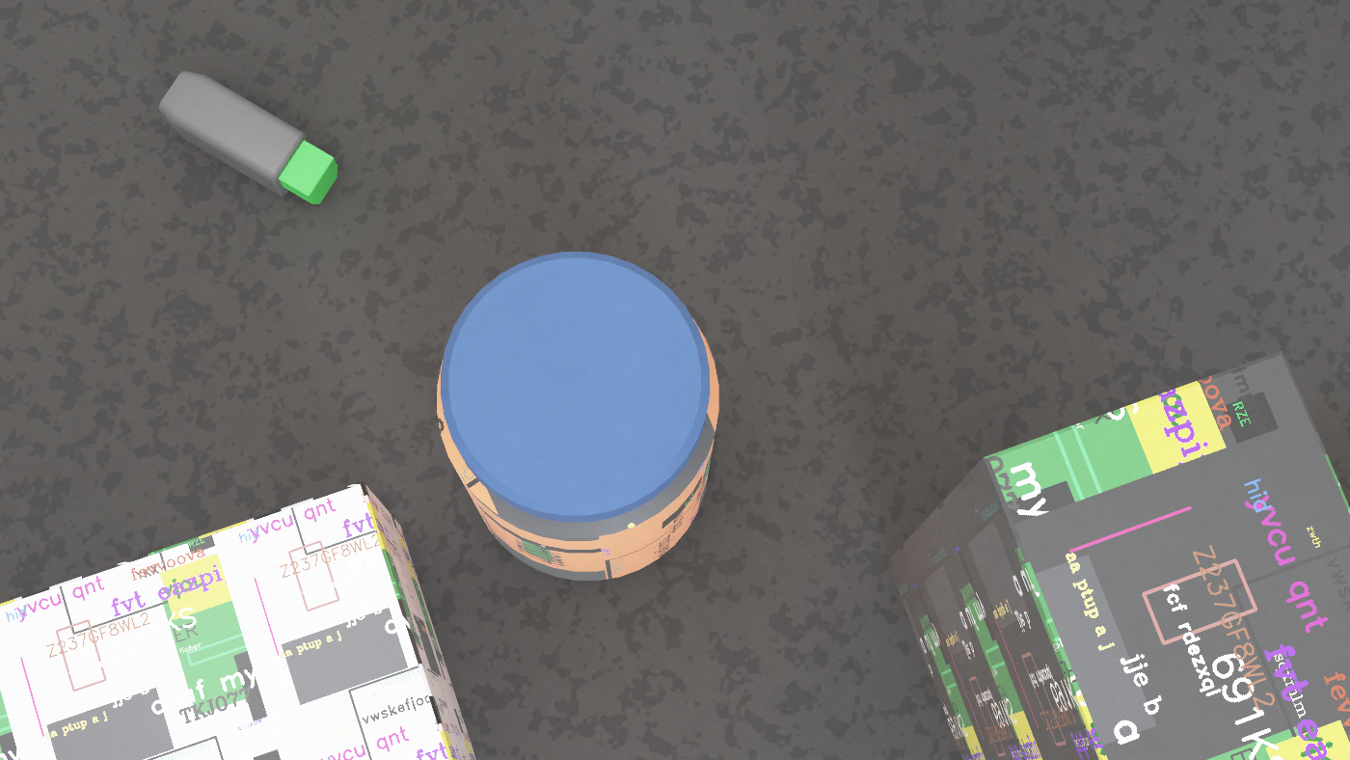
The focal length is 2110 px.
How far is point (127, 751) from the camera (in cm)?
48.1
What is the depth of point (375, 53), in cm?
59.8
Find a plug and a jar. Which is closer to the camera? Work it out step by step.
Plug: at (247, 138), depth ≈ 57.3 cm
Jar: at (580, 413), depth ≈ 46.2 cm
Compare the depths: 46.2 < 57.3
Closer to the camera: jar
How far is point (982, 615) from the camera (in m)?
0.462
